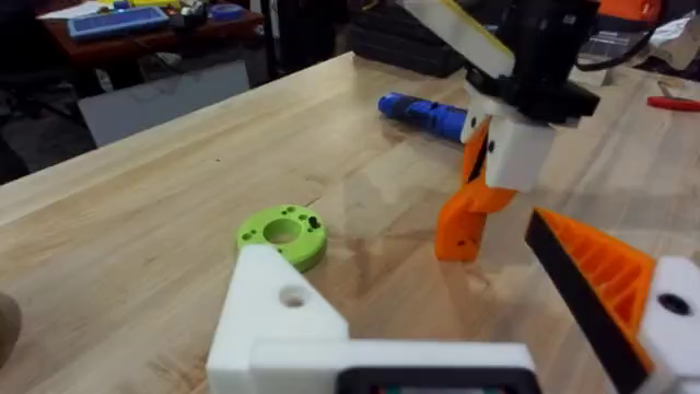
1. Estimate the true distance between the spot at (x=353, y=160) and the spot at (x=374, y=233).
Best guess: 14.7 centimetres.
2. Can you see whether the spot at (x=185, y=127) or the spot at (x=374, y=233) is farther from the camera?
That's the spot at (x=185, y=127).
3. Can you estimate how far the spot at (x=185, y=127) is from the spot at (x=623, y=126)?
I'd say 67.8 centimetres.
